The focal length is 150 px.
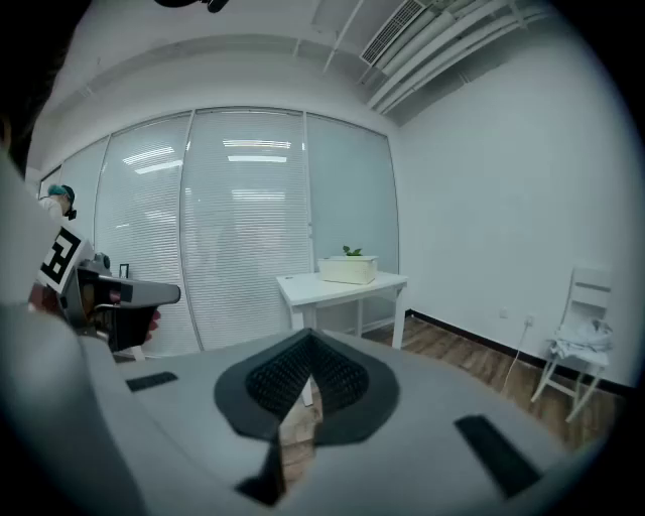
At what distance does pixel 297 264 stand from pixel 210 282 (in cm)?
73.4

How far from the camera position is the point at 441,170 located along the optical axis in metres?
1.226

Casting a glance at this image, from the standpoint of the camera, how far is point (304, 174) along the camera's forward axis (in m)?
1.255

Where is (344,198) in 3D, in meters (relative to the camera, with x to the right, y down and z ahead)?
(0.253, -0.563, 1.395)

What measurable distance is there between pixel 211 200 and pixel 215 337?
114.1 centimetres

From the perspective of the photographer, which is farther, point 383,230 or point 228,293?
point 383,230

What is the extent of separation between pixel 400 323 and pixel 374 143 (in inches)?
74.33

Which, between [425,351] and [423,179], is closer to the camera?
[425,351]

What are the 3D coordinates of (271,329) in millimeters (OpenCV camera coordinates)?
(-404, 634, 1231)

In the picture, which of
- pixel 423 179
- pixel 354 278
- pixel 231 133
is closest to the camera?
pixel 354 278

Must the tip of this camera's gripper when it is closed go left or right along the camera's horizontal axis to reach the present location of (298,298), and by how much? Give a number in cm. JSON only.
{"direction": "left", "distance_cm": 7.7}

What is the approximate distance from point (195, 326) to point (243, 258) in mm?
730

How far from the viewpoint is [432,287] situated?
4.768 feet

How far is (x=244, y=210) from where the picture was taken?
1.116 m

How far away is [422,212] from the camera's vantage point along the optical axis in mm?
1525

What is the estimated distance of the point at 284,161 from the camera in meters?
1.191

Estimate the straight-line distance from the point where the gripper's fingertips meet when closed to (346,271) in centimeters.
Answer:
79.2

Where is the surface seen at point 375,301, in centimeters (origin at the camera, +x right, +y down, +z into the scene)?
(63.8, 50.1, 159.1)

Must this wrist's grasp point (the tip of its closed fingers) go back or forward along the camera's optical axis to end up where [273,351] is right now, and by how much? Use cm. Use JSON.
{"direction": "back", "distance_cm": 3.4}

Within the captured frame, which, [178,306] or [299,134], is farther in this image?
[299,134]

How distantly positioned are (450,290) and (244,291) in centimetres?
196.4

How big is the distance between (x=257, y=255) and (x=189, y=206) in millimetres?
689

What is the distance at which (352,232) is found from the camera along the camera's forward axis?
1441 millimetres

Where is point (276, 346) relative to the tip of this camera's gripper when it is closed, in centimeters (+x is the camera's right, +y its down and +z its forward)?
(-1.7, -0.1, -2.7)

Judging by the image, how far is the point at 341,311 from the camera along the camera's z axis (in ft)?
4.686

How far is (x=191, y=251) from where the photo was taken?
995 millimetres

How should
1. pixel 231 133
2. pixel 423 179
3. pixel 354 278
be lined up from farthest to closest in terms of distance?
pixel 423 179, pixel 231 133, pixel 354 278
